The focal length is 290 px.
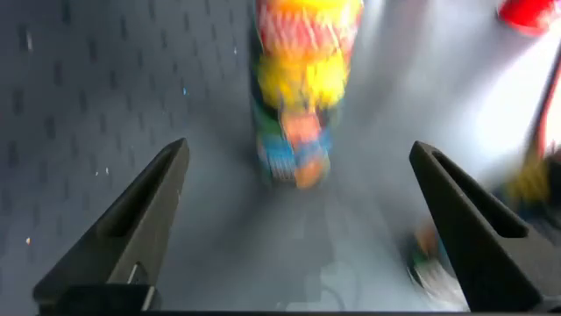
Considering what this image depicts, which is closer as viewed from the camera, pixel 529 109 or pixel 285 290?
pixel 285 290

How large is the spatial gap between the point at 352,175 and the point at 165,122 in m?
0.184

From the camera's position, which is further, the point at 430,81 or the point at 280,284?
the point at 430,81

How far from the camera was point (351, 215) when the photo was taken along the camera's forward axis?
0.748 feet

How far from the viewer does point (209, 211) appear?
23.5 cm

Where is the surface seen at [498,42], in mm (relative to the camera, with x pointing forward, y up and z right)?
(324, 140, 251)

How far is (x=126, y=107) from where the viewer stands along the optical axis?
0.769 feet

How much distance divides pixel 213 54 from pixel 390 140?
194mm

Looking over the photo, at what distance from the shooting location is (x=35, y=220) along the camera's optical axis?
217 mm

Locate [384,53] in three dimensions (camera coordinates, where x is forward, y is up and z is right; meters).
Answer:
(0.321, 0.126, 0.118)

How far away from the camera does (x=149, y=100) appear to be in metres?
0.249

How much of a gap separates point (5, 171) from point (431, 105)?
1.152 ft

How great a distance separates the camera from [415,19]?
349 mm

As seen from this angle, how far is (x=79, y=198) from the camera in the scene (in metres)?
0.239

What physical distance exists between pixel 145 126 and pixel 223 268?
14.6 centimetres

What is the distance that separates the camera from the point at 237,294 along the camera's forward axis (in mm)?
204

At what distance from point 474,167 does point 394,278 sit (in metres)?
0.125

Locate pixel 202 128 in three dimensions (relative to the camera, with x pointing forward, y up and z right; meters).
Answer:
(0.277, 0.034, -0.077)

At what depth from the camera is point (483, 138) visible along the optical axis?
260 mm

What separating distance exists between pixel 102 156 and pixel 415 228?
263 millimetres

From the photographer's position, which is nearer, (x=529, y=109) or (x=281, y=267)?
(x=281, y=267)
